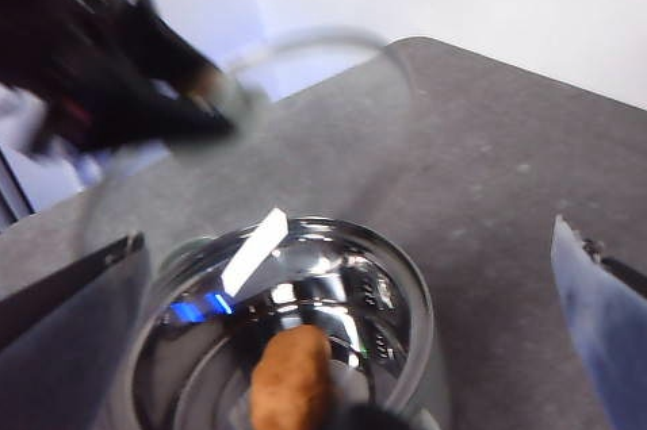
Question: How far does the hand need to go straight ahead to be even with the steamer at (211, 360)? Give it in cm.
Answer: 30.3 centimeters.

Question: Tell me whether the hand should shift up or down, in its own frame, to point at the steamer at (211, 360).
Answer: Go down.

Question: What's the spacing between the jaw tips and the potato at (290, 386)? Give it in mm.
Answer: The potato at (290, 386) is 345 millimeters away.

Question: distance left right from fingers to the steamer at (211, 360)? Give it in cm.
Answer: Should be 12.2 centimeters to the left.

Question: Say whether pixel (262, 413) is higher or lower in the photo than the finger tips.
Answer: Pixel (262, 413) is lower in the photo.

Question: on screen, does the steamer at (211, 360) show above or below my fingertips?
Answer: The steamer at (211, 360) appears below the fingertips in the 2D image.

